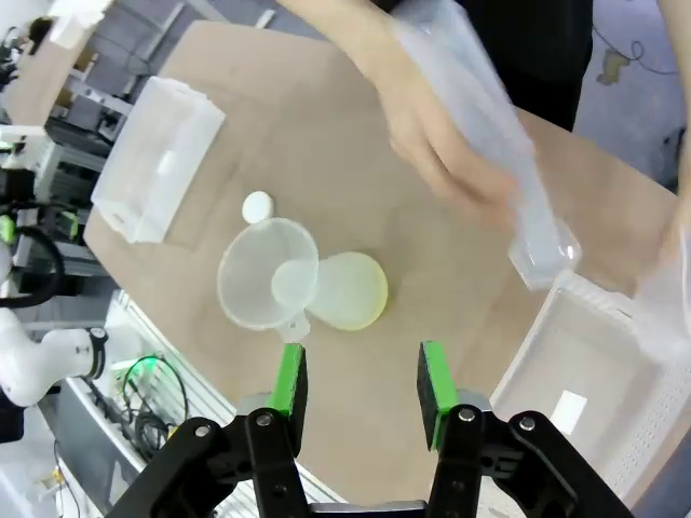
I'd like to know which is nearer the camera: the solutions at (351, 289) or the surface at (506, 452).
the surface at (506, 452)
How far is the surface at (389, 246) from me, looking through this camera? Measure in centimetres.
51.8 centimetres
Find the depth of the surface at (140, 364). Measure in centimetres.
84.2 centimetres
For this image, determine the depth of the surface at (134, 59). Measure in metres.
2.406 metres
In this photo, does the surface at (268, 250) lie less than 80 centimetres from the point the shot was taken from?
yes
